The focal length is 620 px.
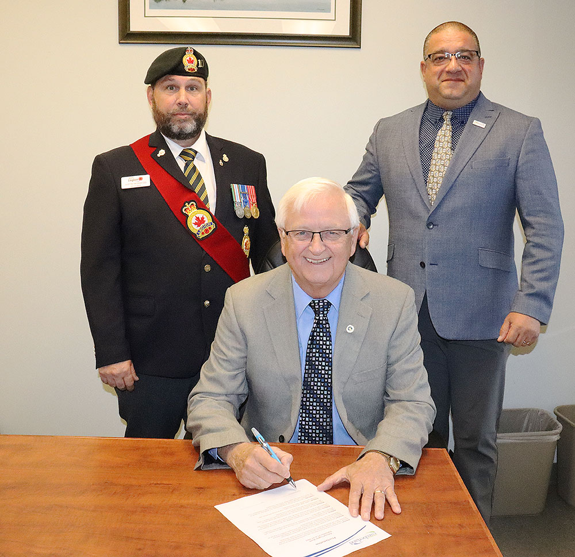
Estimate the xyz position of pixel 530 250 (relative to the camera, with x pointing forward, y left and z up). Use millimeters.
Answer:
(2191, -854, 99)

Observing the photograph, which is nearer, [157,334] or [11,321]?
[157,334]

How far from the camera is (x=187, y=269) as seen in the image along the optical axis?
220 centimetres

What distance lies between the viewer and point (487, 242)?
226cm

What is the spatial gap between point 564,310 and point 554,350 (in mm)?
214

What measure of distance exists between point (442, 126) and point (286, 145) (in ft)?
3.19

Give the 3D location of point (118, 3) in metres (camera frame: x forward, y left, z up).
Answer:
(2.94, 0.80, 1.29)

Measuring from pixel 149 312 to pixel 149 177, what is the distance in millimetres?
479

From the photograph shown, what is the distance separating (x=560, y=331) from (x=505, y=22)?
1559 mm

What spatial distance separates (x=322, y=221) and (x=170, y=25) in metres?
1.75

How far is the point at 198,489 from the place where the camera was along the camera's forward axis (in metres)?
1.31

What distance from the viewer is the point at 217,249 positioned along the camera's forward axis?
2.23m

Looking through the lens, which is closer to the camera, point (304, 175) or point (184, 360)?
point (184, 360)

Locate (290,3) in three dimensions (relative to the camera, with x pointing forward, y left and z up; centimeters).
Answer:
(294, -1, 130)

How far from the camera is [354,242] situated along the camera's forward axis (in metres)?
1.80

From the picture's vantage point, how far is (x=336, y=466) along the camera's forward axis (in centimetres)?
140

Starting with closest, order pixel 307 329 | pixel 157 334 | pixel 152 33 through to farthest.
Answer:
pixel 307 329 < pixel 157 334 < pixel 152 33

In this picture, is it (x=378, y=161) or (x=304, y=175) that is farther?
(x=304, y=175)

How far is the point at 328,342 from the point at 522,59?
80.8 inches

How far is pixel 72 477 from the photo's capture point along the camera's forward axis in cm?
135

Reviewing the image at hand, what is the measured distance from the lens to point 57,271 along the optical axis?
3172 mm

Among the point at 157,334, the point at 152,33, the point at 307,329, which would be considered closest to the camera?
the point at 307,329

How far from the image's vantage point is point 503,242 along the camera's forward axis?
7.53 feet
